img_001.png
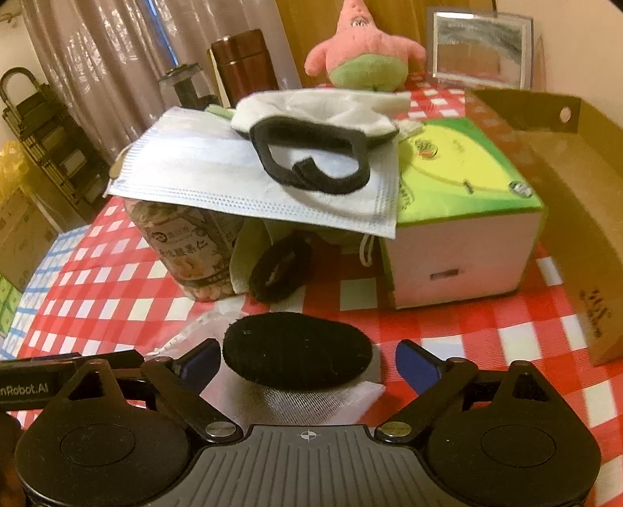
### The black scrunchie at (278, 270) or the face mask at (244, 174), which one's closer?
Looks like the face mask.

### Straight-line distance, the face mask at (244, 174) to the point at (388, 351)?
Just about 13.7 cm.

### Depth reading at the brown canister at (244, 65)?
It's roughly 50.4 cm from the lens.

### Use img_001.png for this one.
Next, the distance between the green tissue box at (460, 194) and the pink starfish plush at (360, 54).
Around 45.8 cm, point to point.

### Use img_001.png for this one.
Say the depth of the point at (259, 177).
The depth is 15.2 cm.

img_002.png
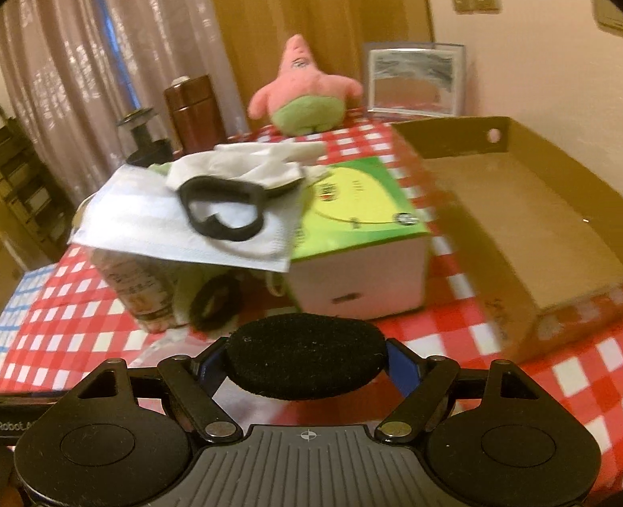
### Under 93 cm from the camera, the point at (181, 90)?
yes

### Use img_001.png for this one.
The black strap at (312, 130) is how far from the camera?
Depth: 15.6 cm.

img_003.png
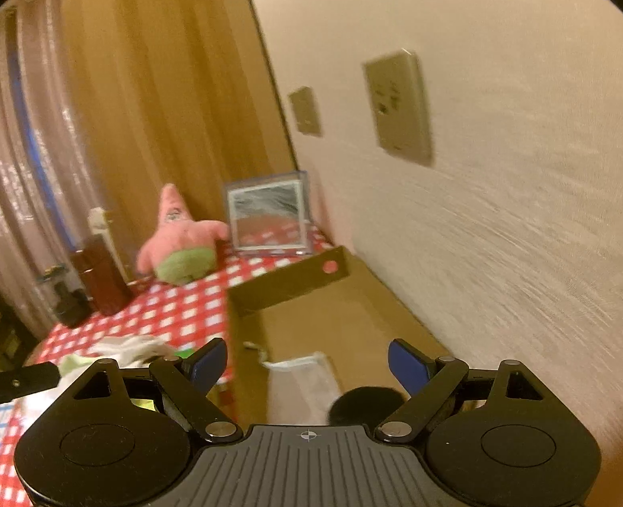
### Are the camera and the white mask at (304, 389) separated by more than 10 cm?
yes

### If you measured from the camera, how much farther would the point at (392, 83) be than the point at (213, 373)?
My estimate is 10.3 cm.

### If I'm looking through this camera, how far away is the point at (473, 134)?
Somewhere near 15.4 cm.

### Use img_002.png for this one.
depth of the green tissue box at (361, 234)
Its depth is about 18.2 cm.

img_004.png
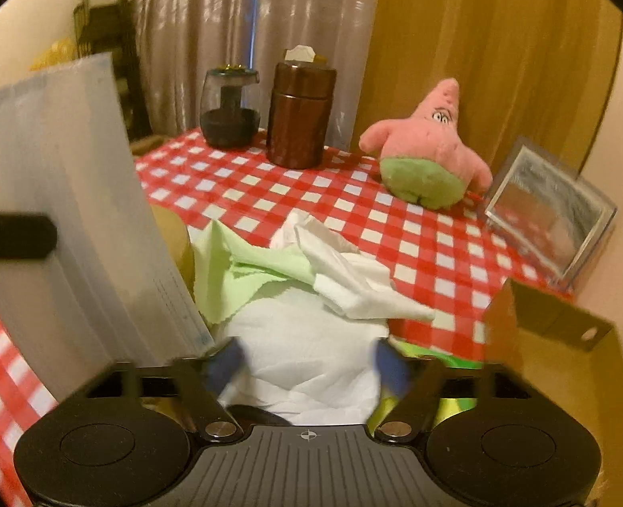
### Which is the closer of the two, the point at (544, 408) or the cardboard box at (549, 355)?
Looks like the point at (544, 408).

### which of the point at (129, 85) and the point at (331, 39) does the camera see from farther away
My answer is the point at (129, 85).

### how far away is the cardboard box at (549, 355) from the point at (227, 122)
They're about 66.0 cm apart.

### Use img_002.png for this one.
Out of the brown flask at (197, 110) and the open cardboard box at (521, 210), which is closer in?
It looks like the open cardboard box is nearer.

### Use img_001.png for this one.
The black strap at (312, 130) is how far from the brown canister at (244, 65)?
approx 48.3 cm

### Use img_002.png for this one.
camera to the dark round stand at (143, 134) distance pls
59.7 cm from the camera.

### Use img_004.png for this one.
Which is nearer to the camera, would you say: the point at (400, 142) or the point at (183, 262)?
The point at (183, 262) is closer to the camera.

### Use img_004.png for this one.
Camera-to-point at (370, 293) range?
It's 17.9 cm away.

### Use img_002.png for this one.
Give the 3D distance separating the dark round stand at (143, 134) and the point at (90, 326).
My estimate is 49.9 cm.

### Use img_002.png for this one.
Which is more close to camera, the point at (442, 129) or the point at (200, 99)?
The point at (442, 129), I think.

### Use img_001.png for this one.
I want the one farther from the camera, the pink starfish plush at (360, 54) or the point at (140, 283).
the pink starfish plush at (360, 54)

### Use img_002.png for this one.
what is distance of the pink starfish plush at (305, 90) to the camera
Its depth is about 52.8 cm.

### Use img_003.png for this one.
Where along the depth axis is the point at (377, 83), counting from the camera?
About 22.8 cm from the camera.

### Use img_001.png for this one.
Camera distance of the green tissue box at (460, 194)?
Estimated at 14.0 cm.

